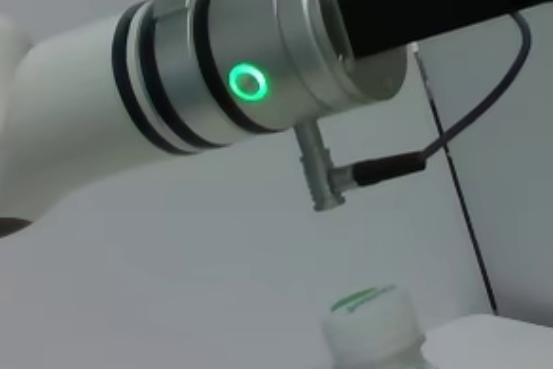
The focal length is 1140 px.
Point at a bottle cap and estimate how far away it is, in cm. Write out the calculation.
Pixel: (372, 326)
Edge pixels: (326, 340), (414, 311)
Size in pixels = sqrt((414 - 326)**2 + (340 - 311)**2) = 93 px
Physical size ~ 3.1 cm
Depth = focal length * physical size / size in pixels = 1140 * 3.1 / 93 = 38.0 cm
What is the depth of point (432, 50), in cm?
95.3
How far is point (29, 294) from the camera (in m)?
0.852
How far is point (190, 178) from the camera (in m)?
0.899
